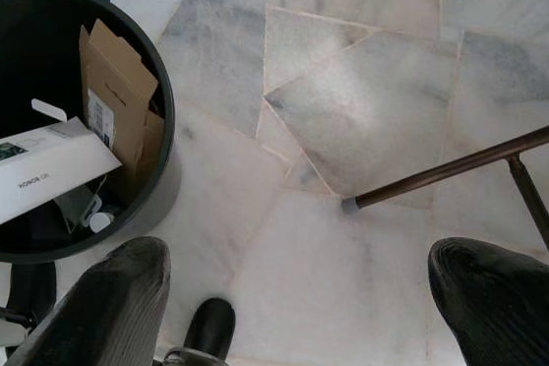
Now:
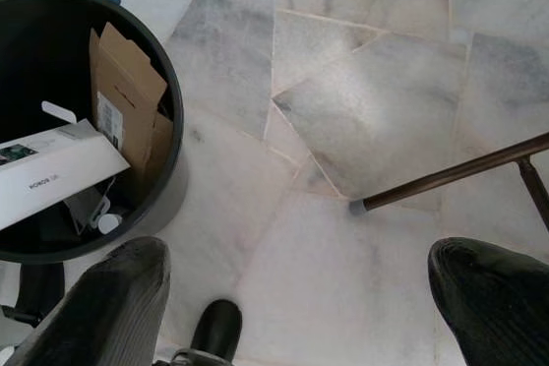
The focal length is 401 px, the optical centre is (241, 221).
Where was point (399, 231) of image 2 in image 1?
[392, 229]
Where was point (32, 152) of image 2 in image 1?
[22, 150]
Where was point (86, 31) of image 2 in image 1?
[76, 29]
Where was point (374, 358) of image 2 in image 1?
[367, 355]
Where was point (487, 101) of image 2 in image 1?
[478, 99]
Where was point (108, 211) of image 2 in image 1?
[100, 209]
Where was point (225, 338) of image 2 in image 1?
[218, 337]
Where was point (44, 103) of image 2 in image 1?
[34, 101]
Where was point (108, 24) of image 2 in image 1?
[98, 20]
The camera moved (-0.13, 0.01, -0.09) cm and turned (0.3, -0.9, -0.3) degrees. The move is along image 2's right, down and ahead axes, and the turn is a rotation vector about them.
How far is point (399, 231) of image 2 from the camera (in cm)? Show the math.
Match in image 1: (392, 229)
Lens distortion: small
Without the rotation = (392, 229) rotated by (-0.3, 0.9, 0.3) degrees = (399, 232)
Shift in y = 232 - 231 = 1 px, too small to triangulate
Depth by eye ~ 68.4 cm
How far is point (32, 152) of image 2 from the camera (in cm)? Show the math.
Match in image 1: (22, 150)
Lens distortion: small
Without the rotation = (22, 150) rotated by (-0.3, 0.9, 0.3) degrees = (31, 152)
Shift in x = 31 - 32 = -1 px, too small to triangulate
Depth by eye ~ 49.9 cm
